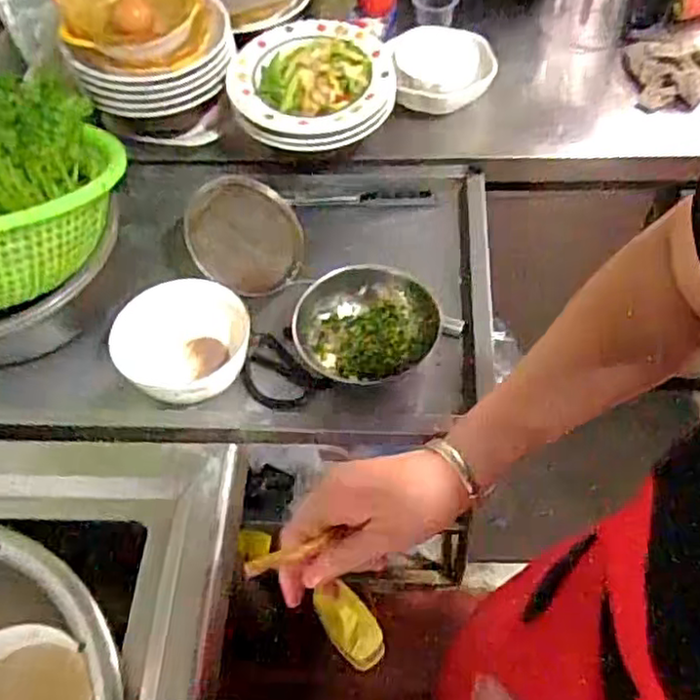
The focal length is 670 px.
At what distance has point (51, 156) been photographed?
84.3cm

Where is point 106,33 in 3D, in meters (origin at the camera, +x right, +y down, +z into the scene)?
(-0.297, -0.390, 0.857)

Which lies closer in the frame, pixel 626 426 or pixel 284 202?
pixel 626 426

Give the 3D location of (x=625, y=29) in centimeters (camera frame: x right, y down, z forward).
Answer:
(46.5, -53.4, 111.3)

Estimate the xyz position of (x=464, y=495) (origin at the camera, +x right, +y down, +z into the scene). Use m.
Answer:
(0.072, 0.090, 0.403)

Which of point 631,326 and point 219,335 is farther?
point 219,335

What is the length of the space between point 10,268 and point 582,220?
2.607ft

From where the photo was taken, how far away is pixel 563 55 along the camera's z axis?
1.123 metres

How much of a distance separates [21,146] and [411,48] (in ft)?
1.807

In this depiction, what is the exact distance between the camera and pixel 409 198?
37.45 inches

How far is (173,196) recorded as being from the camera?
1.033 metres

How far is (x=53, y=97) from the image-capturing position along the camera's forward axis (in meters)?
0.853

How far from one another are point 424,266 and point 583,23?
0.535 metres

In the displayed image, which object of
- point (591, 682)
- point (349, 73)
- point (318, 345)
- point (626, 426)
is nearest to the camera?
point (591, 682)

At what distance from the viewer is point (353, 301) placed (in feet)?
2.660

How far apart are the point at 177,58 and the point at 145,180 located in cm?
19.1

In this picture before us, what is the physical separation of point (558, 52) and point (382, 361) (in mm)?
683

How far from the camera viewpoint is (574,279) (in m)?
1.075

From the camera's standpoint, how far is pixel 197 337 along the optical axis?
814 mm

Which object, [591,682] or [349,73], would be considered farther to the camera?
[349,73]

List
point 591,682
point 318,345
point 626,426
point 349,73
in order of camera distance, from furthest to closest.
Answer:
point 349,73 > point 318,345 > point 626,426 > point 591,682

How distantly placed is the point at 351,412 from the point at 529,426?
0.366 metres

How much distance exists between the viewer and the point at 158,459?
0.717m
